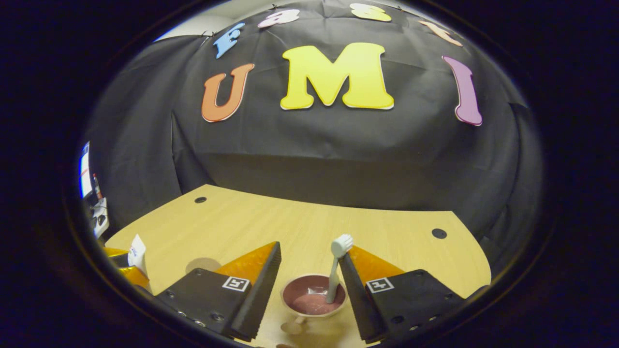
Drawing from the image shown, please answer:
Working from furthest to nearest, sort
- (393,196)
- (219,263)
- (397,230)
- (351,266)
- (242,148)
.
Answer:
(242,148) → (393,196) → (397,230) → (219,263) → (351,266)

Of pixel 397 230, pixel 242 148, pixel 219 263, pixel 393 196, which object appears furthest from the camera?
pixel 242 148

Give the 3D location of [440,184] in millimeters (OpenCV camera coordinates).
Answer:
(422, -18, 376)

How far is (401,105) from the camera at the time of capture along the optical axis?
335 millimetres

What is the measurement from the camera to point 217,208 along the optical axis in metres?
0.452

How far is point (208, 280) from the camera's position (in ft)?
0.204

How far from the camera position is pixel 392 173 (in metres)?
0.417

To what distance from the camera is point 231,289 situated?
0.060 m

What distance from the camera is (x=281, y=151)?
0.499 m

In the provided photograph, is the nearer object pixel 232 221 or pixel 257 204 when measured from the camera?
pixel 232 221

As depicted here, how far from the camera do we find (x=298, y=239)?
33.2 centimetres

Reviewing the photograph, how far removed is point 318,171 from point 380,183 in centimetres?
19.2

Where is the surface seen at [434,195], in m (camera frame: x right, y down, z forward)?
(0.407, 0.021, 0.397)

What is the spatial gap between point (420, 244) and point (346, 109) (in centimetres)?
44.0

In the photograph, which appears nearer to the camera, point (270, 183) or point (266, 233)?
point (266, 233)

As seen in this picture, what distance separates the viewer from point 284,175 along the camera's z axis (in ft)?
1.734

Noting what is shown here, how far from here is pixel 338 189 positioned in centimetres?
48.9

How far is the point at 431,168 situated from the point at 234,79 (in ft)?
2.724

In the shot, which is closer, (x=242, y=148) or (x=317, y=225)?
(x=317, y=225)

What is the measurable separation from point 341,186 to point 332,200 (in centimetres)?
6.3

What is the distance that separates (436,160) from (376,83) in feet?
1.027

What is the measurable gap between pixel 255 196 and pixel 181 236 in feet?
0.992

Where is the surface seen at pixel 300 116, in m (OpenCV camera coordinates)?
(-0.024, -0.256, 0.449)
